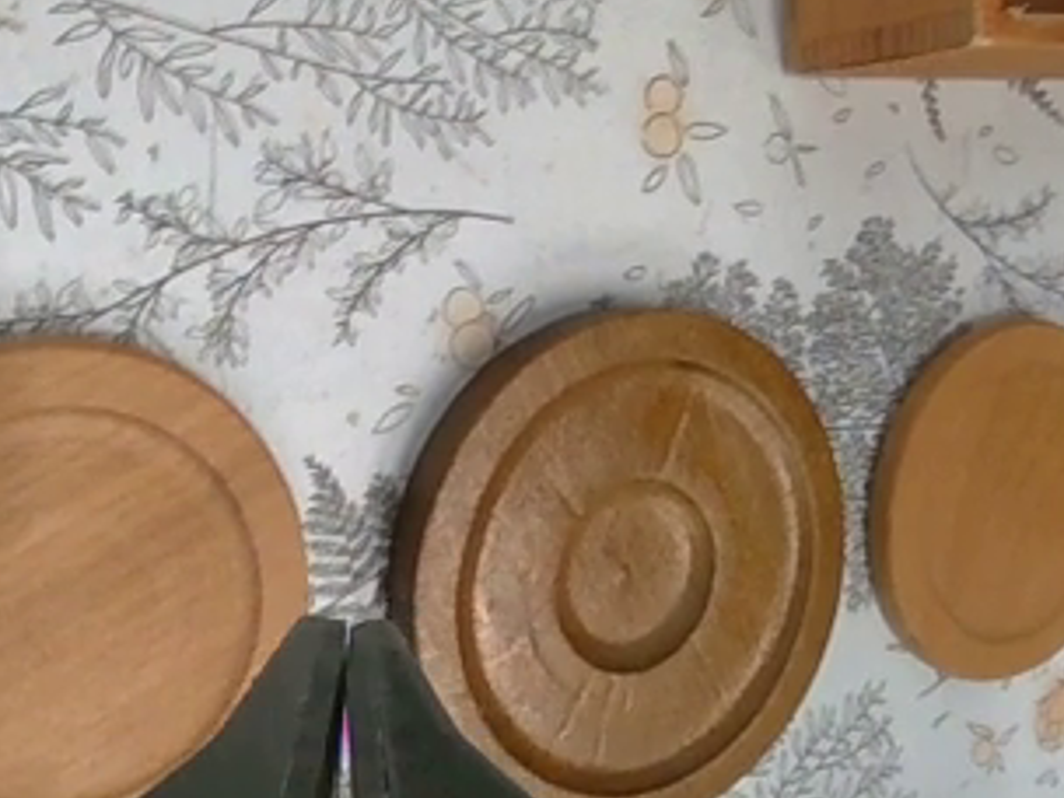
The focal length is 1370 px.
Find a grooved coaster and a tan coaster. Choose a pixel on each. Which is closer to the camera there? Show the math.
Grooved coaster: at (617, 540), depth ≈ 27.9 cm
Tan coaster: at (1006, 470), depth ≈ 33.0 cm
Compare the depths: 27.9 < 33.0
Closer: grooved coaster
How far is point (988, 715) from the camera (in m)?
0.349
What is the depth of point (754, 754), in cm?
29.7
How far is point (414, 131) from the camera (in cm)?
25.1
